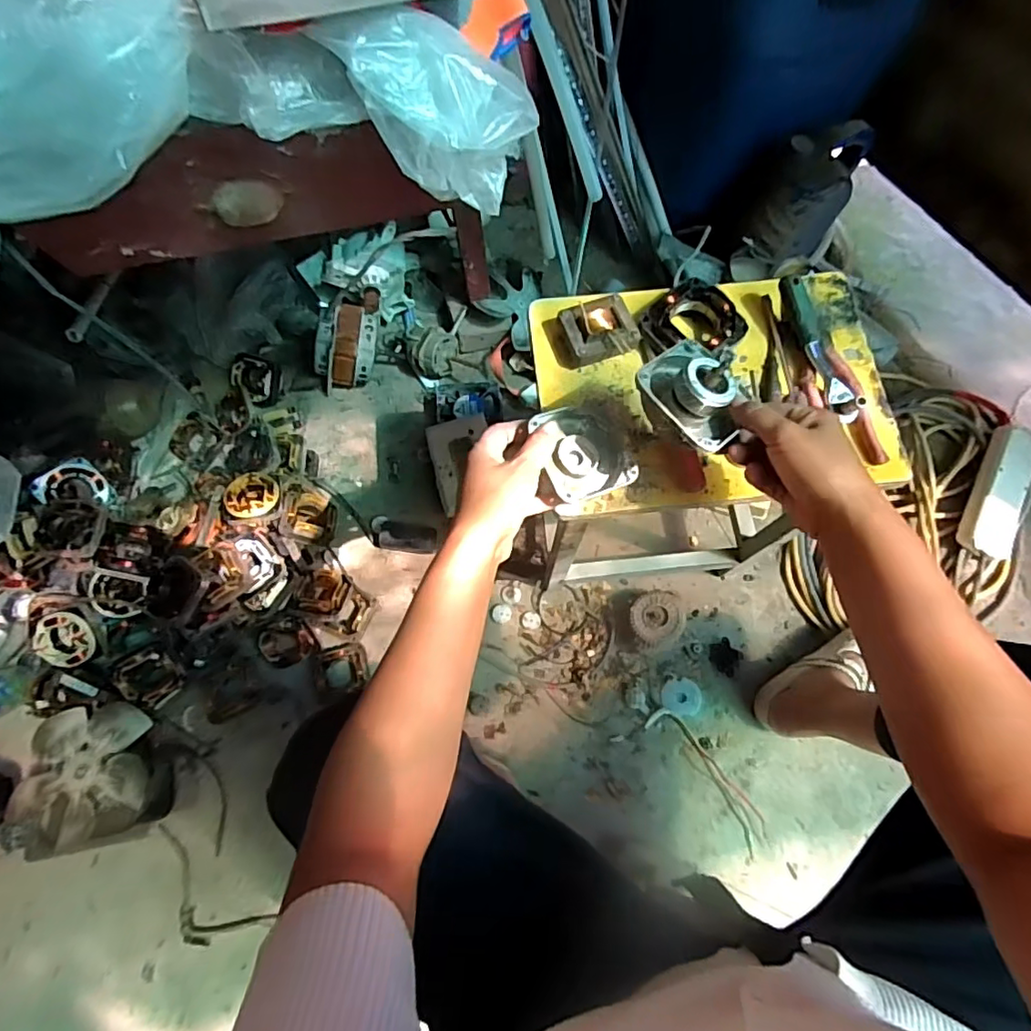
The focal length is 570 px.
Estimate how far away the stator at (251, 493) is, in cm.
90.7
